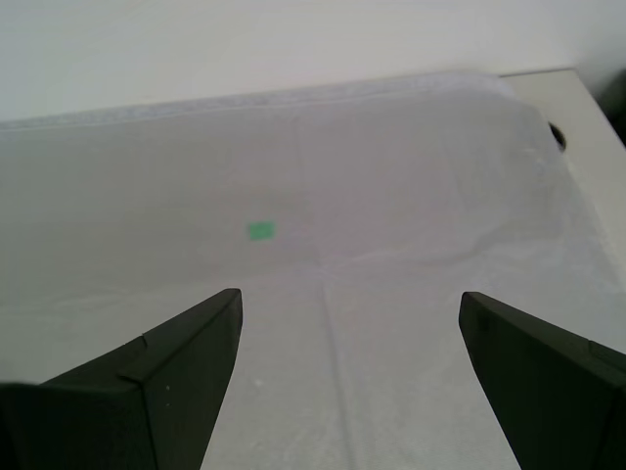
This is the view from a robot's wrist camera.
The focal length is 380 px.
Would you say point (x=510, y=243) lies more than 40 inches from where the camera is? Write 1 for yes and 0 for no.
0
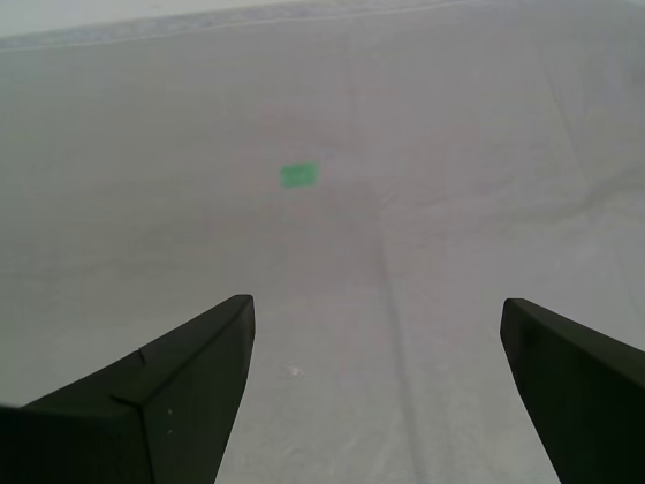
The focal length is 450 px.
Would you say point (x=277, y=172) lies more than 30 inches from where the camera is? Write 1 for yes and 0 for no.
0
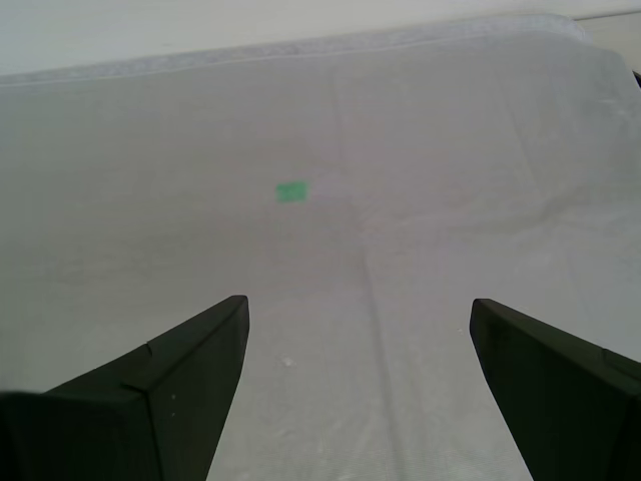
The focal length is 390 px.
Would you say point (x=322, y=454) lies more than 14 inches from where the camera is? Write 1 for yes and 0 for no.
0
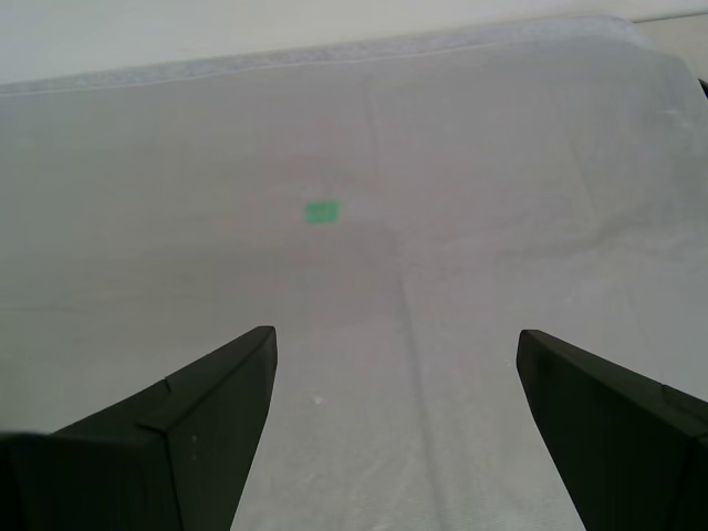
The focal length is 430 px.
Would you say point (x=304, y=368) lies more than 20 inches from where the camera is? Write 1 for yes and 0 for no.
0
